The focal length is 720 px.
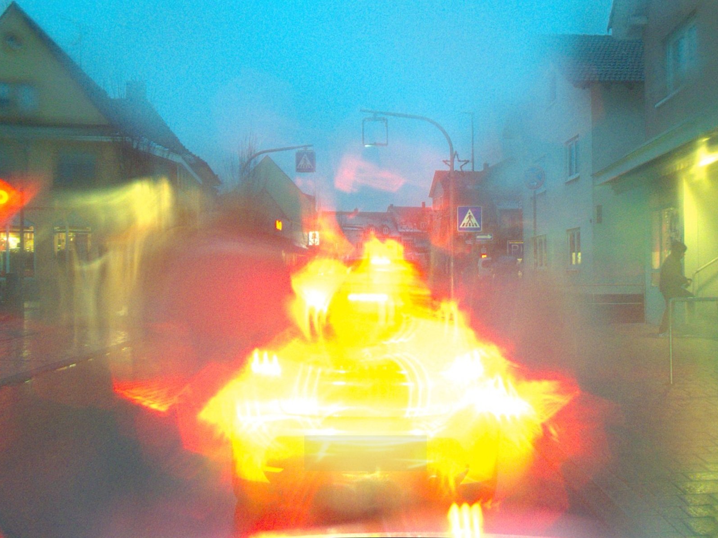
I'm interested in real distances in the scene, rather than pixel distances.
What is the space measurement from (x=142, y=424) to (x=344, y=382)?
3737 millimetres

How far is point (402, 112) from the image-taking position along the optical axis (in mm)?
22026

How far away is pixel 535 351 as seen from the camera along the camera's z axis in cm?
1212

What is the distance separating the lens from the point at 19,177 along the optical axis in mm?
34144

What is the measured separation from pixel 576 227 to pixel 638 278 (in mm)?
2767

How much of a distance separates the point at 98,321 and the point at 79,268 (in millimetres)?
17159

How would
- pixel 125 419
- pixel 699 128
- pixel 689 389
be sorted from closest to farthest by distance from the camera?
1. pixel 125 419
2. pixel 689 389
3. pixel 699 128

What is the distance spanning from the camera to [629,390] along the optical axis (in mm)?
8179

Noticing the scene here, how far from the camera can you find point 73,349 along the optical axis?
46.0ft

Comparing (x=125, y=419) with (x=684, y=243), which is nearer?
(x=125, y=419)

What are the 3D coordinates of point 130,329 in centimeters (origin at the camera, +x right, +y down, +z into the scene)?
(-555, 140, 1789)

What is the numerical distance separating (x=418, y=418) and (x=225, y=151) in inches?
1001

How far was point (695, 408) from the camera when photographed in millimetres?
7099

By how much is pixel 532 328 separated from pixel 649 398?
351 inches

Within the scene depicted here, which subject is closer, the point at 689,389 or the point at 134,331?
the point at 689,389

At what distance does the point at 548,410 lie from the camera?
24.6 ft

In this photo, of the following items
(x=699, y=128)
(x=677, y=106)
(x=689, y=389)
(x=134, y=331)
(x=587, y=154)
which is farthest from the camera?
(x=587, y=154)

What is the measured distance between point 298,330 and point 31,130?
3353cm

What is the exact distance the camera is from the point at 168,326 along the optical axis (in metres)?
18.7

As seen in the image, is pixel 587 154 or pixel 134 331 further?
pixel 587 154

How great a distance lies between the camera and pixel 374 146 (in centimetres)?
2228

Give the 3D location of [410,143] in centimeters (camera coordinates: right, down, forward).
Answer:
(160, -368, 2229)

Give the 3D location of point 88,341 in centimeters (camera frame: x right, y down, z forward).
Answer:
(-556, 143, 1514)
